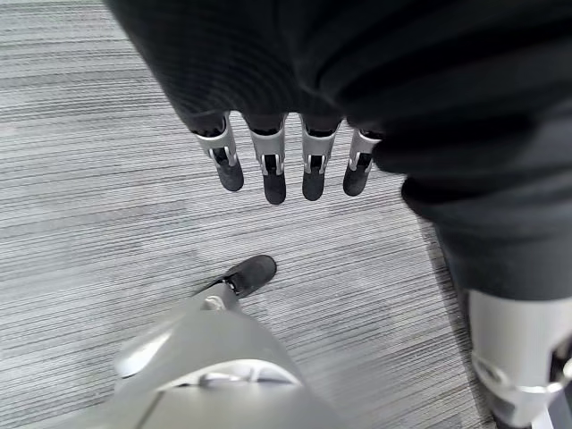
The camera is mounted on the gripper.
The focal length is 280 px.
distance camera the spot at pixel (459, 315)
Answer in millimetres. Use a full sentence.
The estimated depth of the spot at pixel (459, 315) from the camera is 632 mm.
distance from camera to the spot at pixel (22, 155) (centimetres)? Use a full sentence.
The distance between the lens and the spot at pixel (22, 155) is 50.3 cm.
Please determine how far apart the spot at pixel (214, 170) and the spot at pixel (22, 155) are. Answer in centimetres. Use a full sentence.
As the crow flies, the spot at pixel (214, 170) to the spot at pixel (22, 155) is 33.6 cm.
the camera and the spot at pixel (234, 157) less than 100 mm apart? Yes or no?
no
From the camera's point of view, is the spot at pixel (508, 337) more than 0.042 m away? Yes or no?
yes
